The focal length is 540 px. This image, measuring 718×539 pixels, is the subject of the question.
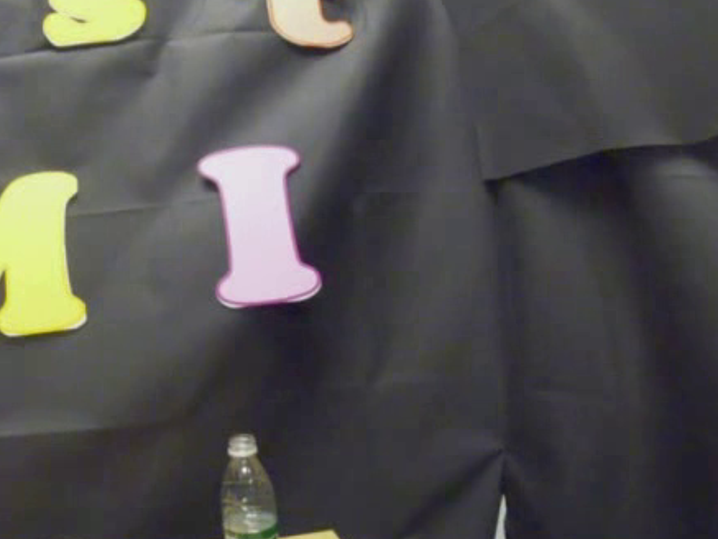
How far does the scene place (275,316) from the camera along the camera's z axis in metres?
0.838

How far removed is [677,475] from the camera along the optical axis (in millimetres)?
621

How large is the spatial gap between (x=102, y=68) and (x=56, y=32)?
0.480 ft

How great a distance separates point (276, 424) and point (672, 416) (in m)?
0.648

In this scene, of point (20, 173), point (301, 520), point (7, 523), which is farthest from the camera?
point (301, 520)

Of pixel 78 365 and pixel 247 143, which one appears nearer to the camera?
pixel 78 365

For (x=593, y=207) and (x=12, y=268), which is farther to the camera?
(x=593, y=207)

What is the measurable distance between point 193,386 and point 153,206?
1.141ft

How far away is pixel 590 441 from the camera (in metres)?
0.782

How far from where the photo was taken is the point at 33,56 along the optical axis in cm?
77.4

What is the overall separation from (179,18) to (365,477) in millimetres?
1058

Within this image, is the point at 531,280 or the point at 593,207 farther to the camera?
the point at 531,280

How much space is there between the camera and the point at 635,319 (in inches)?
28.91

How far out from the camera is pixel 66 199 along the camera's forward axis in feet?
2.530

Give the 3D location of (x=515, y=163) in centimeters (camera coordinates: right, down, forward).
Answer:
(29.7, -23.7, 94.3)

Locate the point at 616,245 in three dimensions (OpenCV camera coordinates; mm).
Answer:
(412, -69, 765)

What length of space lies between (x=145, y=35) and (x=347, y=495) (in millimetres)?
1056

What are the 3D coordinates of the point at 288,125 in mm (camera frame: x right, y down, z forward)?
(-110, -296, 903)

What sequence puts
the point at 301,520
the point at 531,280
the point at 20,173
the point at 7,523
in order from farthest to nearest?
the point at 531,280
the point at 301,520
the point at 20,173
the point at 7,523

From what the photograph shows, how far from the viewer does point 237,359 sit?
0.802 metres

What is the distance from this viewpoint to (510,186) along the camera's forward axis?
0.968 meters

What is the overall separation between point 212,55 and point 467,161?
52.4cm

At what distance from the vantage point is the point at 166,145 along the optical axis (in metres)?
0.840
